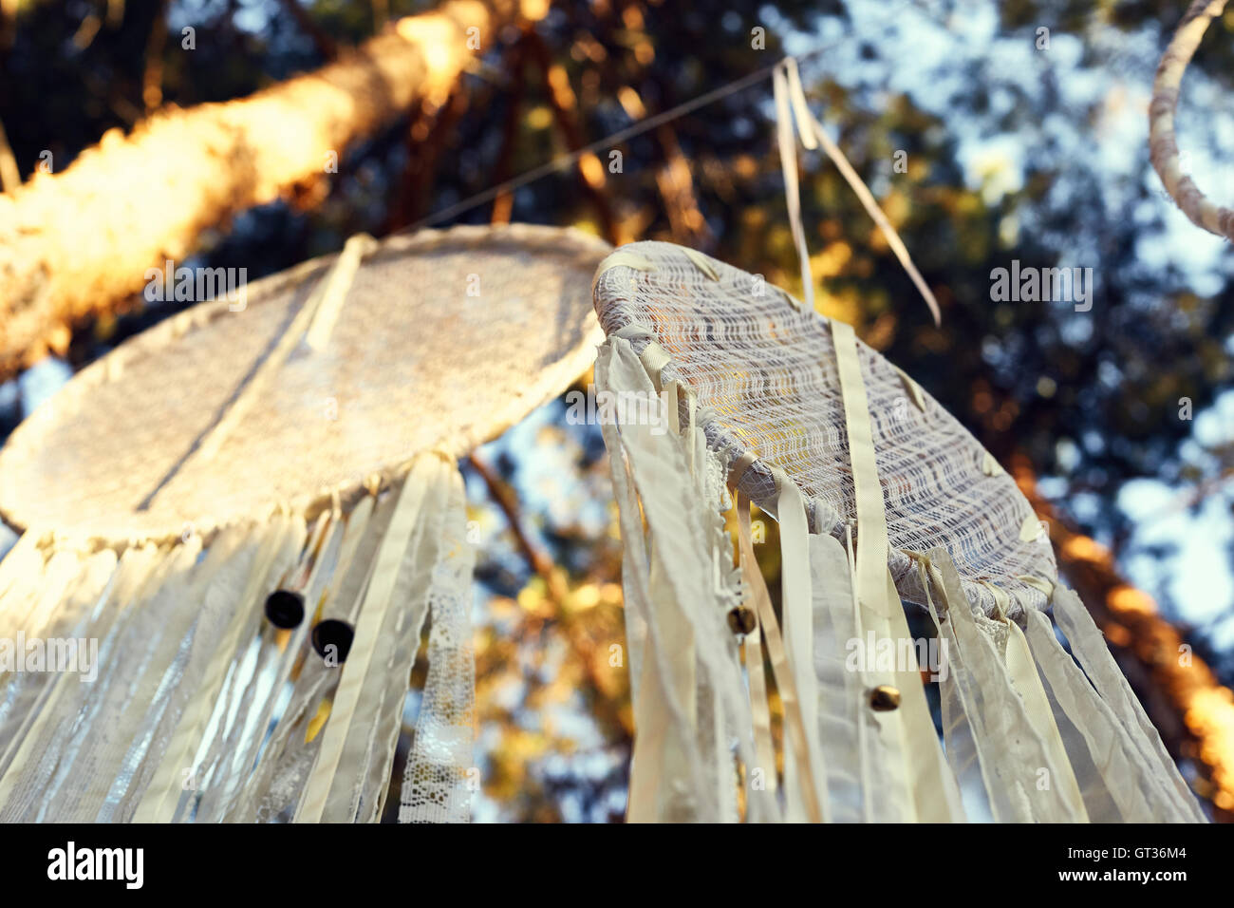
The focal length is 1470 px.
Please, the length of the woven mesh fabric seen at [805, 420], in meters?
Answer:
~0.254 meters
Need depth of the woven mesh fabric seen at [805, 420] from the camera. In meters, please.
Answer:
~0.665 meters
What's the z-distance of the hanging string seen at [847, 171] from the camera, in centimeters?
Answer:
~85.8 centimeters
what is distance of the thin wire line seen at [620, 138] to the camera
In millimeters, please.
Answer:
~972 millimeters
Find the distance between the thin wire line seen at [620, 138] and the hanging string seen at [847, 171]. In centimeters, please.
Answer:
~18.0 centimeters
